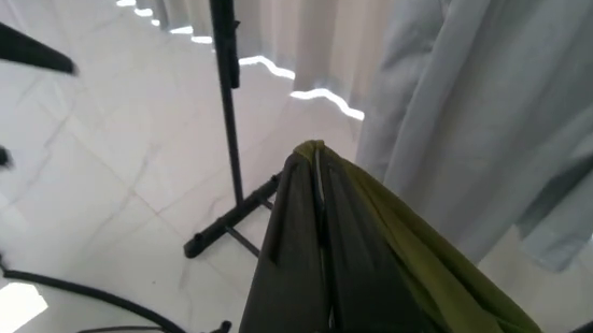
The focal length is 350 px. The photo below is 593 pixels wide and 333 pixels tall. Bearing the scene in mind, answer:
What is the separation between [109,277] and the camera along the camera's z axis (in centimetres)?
89.6

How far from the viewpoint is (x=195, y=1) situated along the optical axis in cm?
168.7

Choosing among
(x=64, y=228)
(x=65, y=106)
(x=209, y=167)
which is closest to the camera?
(x=64, y=228)

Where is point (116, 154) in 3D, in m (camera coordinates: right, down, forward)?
(-0.647, -0.044, 1.221)

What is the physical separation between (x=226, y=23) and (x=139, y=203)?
0.668 m

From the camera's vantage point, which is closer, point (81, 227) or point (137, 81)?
point (81, 227)

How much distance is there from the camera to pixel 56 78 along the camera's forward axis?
152.4 centimetres

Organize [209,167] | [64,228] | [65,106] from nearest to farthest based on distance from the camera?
[64,228]
[209,167]
[65,106]

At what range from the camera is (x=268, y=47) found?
62.83 inches

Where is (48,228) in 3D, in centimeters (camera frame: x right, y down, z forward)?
(-73.8, 18.4, 99.6)

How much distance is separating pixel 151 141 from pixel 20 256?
1.764ft

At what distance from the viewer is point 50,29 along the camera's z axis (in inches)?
74.27

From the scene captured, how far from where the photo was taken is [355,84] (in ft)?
4.500

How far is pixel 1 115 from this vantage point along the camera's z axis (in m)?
1.354

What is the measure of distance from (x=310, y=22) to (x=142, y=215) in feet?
2.929

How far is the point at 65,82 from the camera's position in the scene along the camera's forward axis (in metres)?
1.518

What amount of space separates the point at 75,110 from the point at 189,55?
591 mm

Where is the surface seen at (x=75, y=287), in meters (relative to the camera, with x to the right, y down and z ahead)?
(-0.570, 0.313, 0.865)

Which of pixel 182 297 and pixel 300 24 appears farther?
pixel 300 24

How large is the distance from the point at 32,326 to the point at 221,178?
624 millimetres

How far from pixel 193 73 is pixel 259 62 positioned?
0.316 meters

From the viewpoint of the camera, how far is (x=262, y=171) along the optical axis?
1.186 meters

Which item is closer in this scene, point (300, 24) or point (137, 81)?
point (300, 24)
